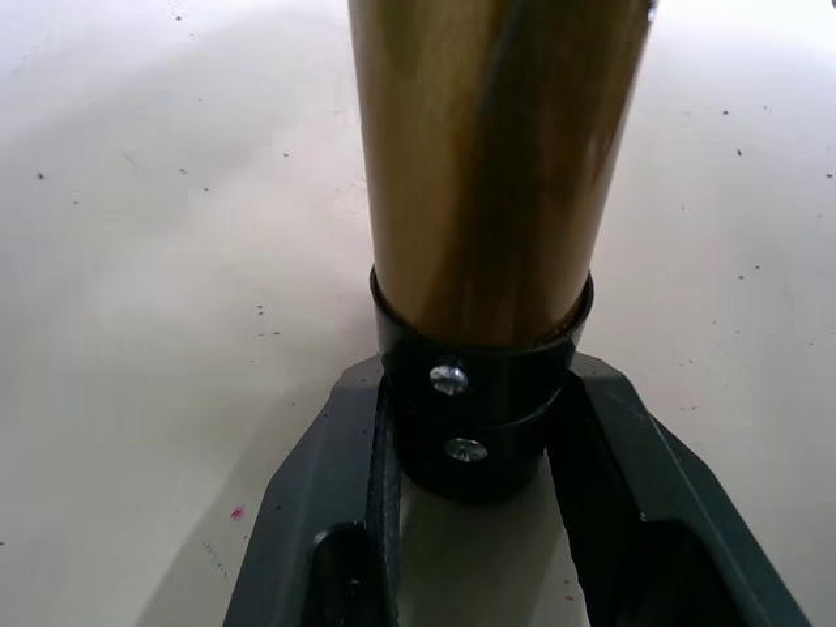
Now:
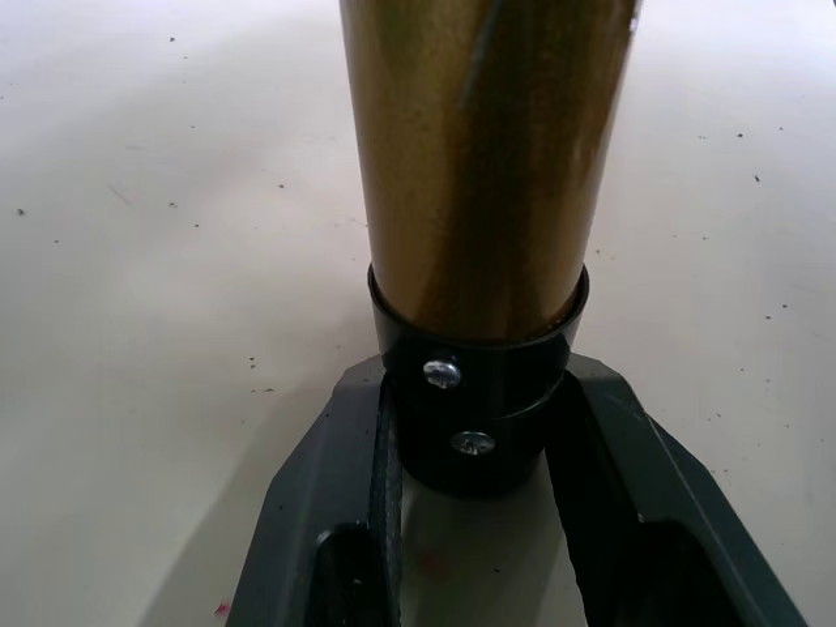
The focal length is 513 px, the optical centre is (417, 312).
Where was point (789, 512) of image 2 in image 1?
[788, 507]
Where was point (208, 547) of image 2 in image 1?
[207, 539]
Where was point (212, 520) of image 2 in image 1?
[210, 512]
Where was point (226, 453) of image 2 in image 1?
[225, 445]
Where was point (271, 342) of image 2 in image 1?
[269, 333]
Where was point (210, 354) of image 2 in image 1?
[209, 345]
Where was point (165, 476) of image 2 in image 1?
[163, 467]
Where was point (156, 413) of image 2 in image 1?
[153, 404]
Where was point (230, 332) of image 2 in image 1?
[228, 323]
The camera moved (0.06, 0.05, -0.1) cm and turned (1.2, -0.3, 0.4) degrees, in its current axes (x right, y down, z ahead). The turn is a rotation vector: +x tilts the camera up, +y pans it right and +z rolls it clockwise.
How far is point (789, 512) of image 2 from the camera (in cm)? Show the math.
Match in image 1: (788, 507)
Lens distortion: small
With the camera's turn undone = (788, 507) rotated by (-1.2, 0.3, -0.4) degrees = (797, 518)
Disparity in x = 797 - 789 = 8 px, too small to triangulate
Depth ≈ 10.0 cm
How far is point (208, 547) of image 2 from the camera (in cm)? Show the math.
Match in image 1: (207, 539)
Lens distortion: small
With the camera's turn undone = (207, 539) rotated by (-1.2, 0.3, -0.4) degrees = (210, 553)
Disparity in y = 553 - 547 = 6 px, too small to triangulate
Depth ≈ 9.1 cm
